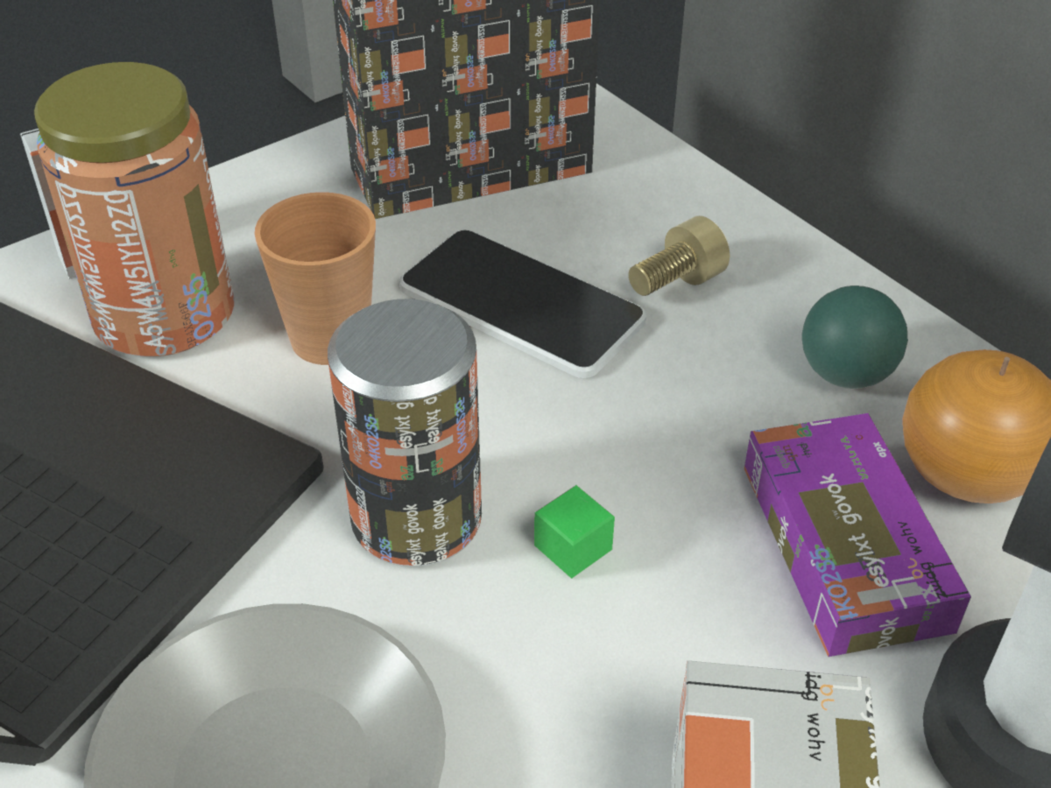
### what depth is the ball seen at [855, 336] at
Answer in a sentence.
The picture puts the ball seen at [855, 336] at a depth of 0.694 m.

### Ranking the spot at pixel [993, 702] and the bolt seen at [683, 256] by distance from the camera, which comes out farther? Answer in a sentence.
Ranking the spot at pixel [993, 702] and the bolt seen at [683, 256] by depth, the farther comes out as the bolt seen at [683, 256].

### how far away is the can seen at [408, 429] from the camera in this shot
Answer in a sentence.
The camera sees the can seen at [408, 429] at a depth of 0.571 m.

### Estimate how far from the lens the spot at pixel [1003, 720] is. Answer in a sentence.
Seen from the camera, the spot at pixel [1003, 720] lies at a depth of 0.537 m.

### Which lies at a shorter distance from the camera: the cup seen at [319, 284] or the spot at pixel [723, 138]? Answer in a sentence.
Comparing the cup seen at [319, 284] with the spot at pixel [723, 138], the nearer to the camera is the cup seen at [319, 284].

### Who is nearer to the camera, the spot at pixel [309, 117] or the spot at pixel [714, 653]? Answer in a sentence.
Of the spot at pixel [309, 117] and the spot at pixel [714, 653], the camera is closer to the spot at pixel [714, 653].

### Depth reading at the spot at pixel [341, 421]? Answer in a sentence.
In this image, the depth of the spot at pixel [341, 421] is roughly 0.589 m.

